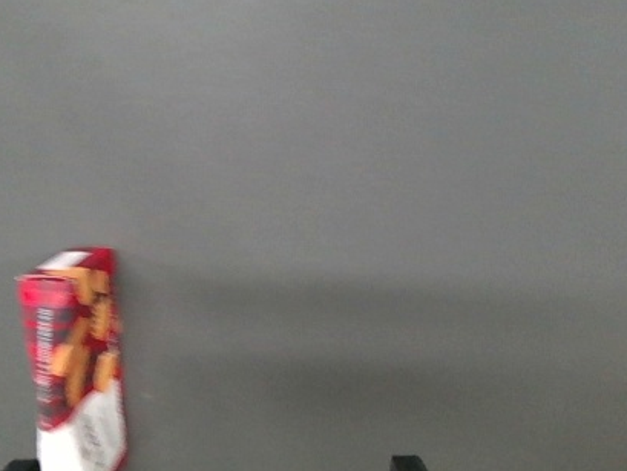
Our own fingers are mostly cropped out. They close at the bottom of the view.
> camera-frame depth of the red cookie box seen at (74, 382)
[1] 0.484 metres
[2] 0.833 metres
1
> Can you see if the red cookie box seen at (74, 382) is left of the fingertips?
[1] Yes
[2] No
1
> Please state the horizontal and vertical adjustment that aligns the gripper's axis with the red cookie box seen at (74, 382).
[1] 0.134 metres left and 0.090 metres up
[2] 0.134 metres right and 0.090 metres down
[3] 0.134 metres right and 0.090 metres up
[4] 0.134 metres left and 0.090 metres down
4
